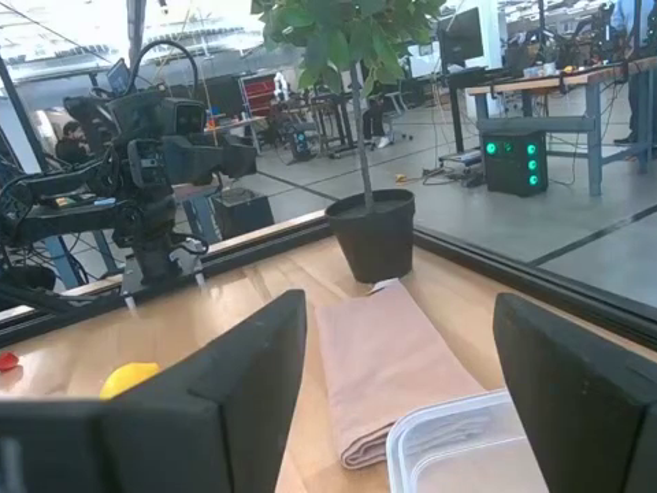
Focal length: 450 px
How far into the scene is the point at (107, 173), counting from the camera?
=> About 25.2 inches
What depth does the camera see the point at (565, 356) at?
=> About 2.9 inches
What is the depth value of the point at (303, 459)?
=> About 13.0 inches
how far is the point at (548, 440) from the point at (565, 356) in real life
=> About 0.7 inches
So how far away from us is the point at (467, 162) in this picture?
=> About 164.5 inches
